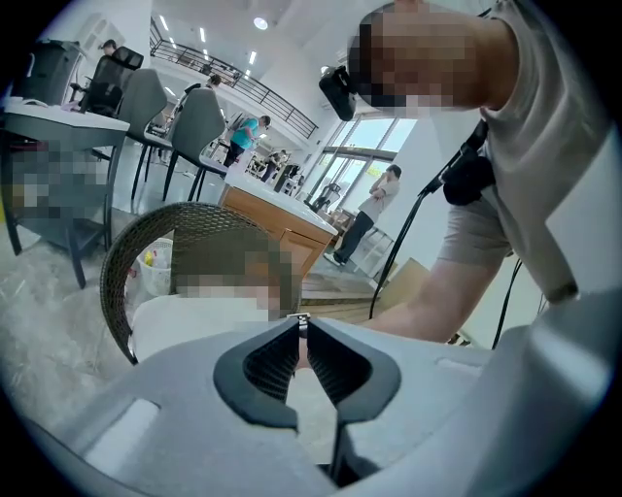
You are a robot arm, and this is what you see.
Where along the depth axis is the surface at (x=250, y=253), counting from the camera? About 53.3 centimetres.
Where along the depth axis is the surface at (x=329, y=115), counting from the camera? About 521.0 centimetres.
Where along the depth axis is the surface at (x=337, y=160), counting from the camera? About 458.7 centimetres.
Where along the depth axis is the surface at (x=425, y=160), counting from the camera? About 218.9 centimetres.
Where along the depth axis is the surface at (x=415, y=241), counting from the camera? About 215.5 centimetres.
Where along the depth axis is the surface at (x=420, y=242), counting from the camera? About 209.3 centimetres.
